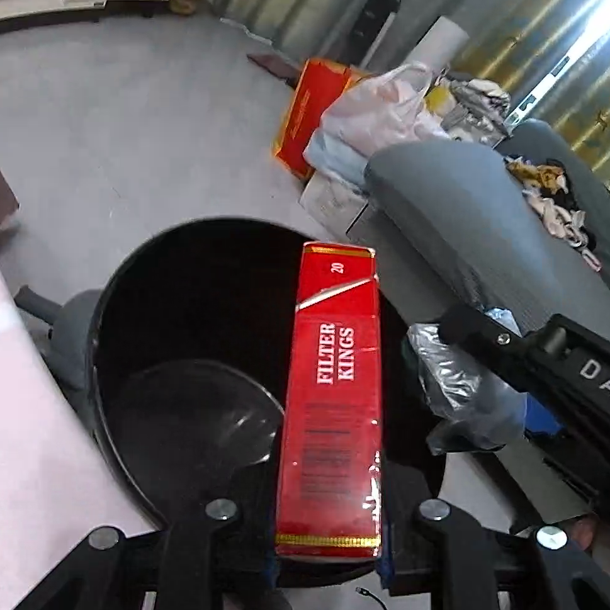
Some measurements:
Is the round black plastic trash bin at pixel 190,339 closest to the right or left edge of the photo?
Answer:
Left
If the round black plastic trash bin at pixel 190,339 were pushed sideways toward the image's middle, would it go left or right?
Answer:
Right
